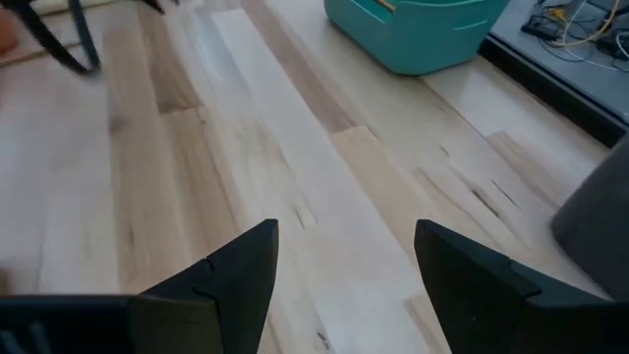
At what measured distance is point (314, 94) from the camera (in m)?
0.321

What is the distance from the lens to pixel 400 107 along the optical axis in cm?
31.3

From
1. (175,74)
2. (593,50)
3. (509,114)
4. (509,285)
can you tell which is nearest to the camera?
(509,285)

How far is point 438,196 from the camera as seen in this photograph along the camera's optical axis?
246 mm

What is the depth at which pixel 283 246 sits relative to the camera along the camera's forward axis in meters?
0.215

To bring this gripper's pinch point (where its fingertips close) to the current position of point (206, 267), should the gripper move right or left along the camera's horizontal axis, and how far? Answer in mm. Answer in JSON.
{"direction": "left", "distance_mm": 35}

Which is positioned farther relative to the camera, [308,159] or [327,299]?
[308,159]

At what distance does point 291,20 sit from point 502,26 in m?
2.475

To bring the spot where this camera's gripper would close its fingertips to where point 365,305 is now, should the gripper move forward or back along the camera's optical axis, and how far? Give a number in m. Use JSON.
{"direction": "forward", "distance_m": 0.083}

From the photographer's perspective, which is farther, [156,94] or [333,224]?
[156,94]

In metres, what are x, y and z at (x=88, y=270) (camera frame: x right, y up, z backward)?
(-0.147, -0.060, -0.200)

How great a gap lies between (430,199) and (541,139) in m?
0.137

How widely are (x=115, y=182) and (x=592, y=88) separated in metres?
2.403

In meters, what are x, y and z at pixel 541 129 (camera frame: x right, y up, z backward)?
(0.209, 0.045, -0.299)

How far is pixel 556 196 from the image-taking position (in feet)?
0.817

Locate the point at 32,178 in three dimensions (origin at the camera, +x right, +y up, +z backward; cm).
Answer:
(-22.3, -0.1, -24.4)

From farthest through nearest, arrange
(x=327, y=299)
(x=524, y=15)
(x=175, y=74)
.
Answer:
(x=524, y=15) → (x=175, y=74) → (x=327, y=299)

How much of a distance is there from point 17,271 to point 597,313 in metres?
0.279

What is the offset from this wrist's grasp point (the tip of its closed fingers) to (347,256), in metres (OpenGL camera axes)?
(0.007, -0.034, -0.104)

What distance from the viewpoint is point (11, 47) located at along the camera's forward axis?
0.351m

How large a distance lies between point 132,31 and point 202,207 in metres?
0.294

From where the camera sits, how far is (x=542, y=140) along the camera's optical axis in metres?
0.289

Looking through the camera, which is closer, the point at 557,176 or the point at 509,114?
the point at 557,176

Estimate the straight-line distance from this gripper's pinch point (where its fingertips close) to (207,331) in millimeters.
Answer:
63

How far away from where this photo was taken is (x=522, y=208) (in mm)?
241

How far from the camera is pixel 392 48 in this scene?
1.050 feet

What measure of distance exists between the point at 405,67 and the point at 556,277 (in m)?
0.228
